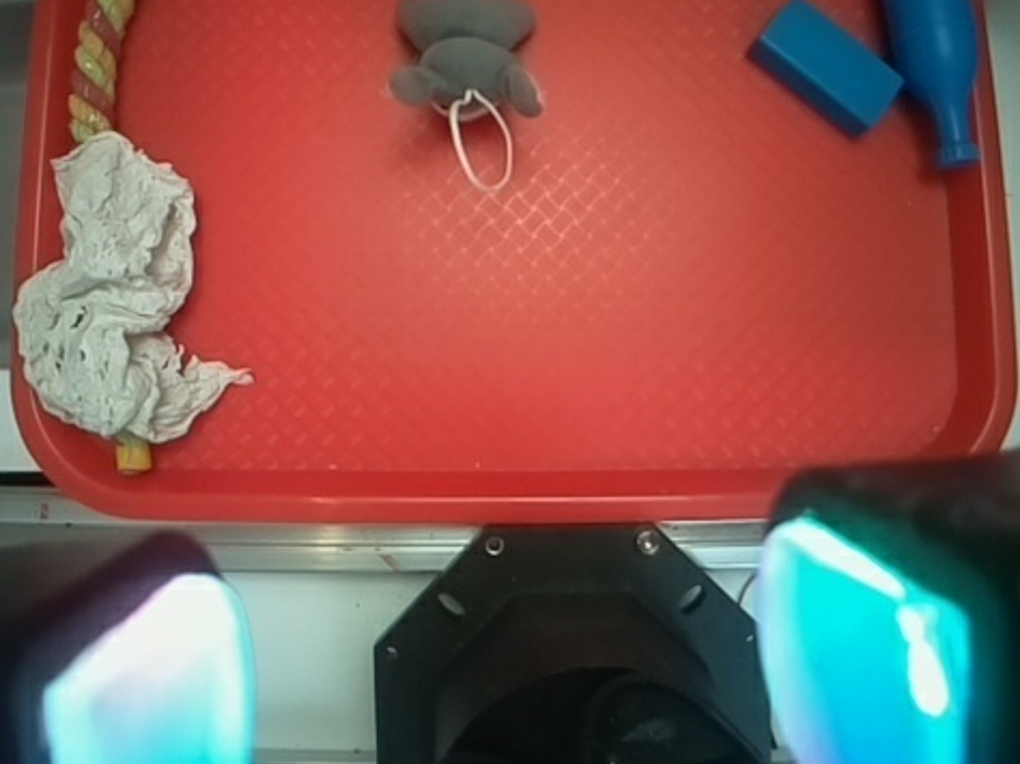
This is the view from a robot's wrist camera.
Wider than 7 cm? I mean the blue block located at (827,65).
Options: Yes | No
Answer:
No
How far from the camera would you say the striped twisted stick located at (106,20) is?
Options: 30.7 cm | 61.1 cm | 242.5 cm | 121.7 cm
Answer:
30.7 cm
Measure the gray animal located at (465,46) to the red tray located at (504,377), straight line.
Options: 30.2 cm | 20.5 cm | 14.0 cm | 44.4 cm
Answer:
14.0 cm
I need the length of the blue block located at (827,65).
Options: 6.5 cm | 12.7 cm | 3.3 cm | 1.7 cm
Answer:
6.5 cm
